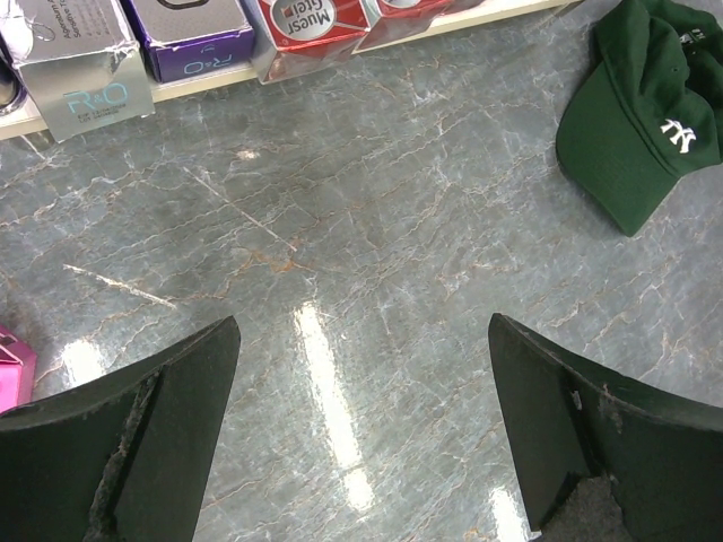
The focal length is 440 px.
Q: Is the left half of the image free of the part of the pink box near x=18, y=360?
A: no
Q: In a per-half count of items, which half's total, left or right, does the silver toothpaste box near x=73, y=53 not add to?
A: right
